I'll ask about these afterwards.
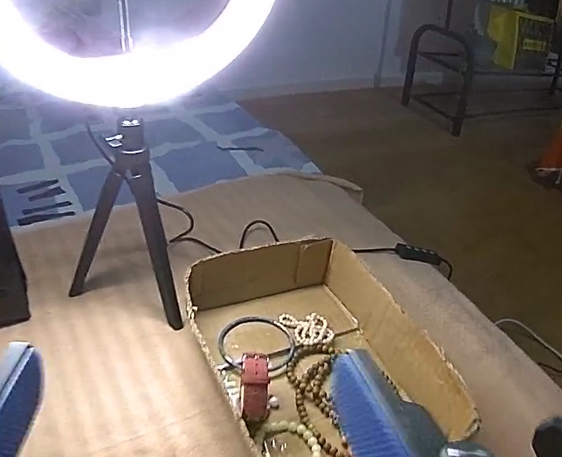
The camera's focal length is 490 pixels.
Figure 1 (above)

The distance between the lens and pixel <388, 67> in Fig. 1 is 2.25 meters.
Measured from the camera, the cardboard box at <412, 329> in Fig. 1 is 0.42 meters away.
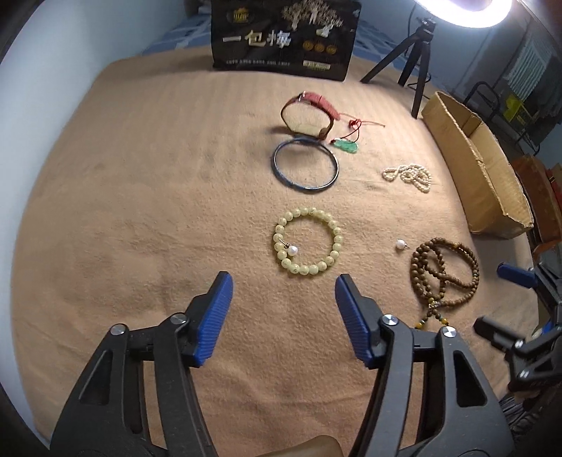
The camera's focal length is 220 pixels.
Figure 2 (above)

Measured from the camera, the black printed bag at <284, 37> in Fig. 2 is 0.26 meters away.
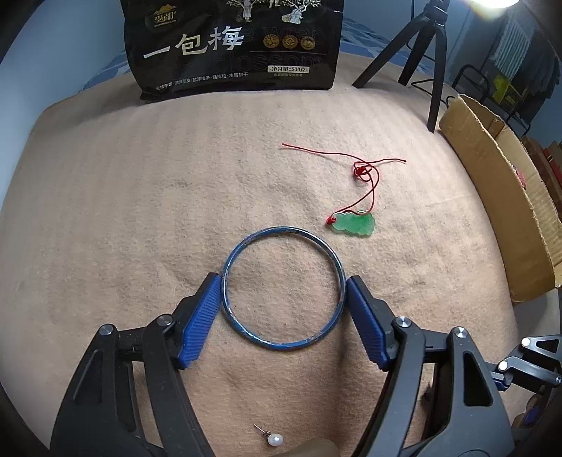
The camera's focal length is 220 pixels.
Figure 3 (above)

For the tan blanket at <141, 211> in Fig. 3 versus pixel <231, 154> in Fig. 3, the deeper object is pixel <231, 154> in Fig. 3.
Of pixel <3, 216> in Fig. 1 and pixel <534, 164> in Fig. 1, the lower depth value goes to pixel <3, 216> in Fig. 1.
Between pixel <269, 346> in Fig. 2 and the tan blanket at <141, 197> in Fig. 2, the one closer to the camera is pixel <269, 346> in Fig. 2.
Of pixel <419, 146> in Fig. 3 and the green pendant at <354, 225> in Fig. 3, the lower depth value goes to the green pendant at <354, 225> in Fig. 3.
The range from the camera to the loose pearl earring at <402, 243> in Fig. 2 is 0.19 meters.
